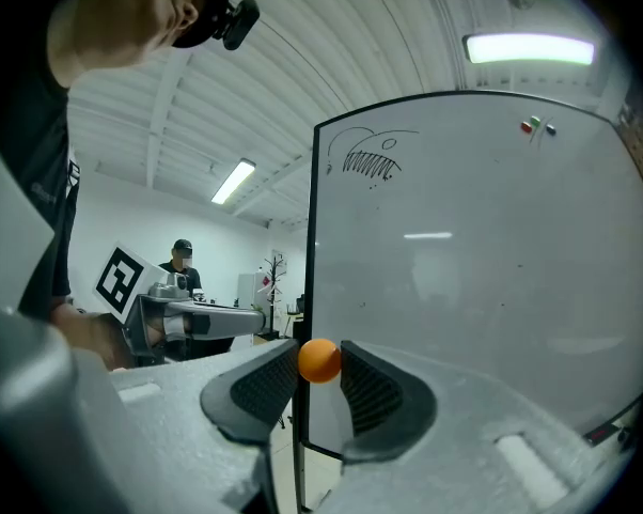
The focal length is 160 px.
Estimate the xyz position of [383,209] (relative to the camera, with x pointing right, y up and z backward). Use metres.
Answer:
(0.120, 0.090, -0.293)

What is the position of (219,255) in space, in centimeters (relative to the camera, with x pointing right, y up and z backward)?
(-198.4, 3.0, -283.2)

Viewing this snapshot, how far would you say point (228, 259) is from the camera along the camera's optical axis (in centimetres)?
295.4

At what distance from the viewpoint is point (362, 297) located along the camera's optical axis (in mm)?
279

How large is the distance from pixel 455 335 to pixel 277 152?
2357 millimetres

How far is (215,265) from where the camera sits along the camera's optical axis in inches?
108.32

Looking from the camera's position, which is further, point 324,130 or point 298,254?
point 298,254

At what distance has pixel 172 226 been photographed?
2.21 metres

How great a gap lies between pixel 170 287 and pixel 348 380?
0.20 meters

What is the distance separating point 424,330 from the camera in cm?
22.0

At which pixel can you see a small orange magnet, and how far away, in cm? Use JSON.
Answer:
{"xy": [319, 361], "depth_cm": 9.4}

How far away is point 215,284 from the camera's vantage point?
270.4 centimetres

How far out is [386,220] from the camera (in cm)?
28.7

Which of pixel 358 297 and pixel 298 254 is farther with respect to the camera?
pixel 298 254

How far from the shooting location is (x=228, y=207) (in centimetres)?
303.5

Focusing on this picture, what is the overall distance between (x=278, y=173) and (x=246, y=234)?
64.99 inches

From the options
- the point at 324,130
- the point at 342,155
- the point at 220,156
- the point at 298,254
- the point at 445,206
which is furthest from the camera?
the point at 298,254

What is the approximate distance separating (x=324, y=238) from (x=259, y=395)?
304mm
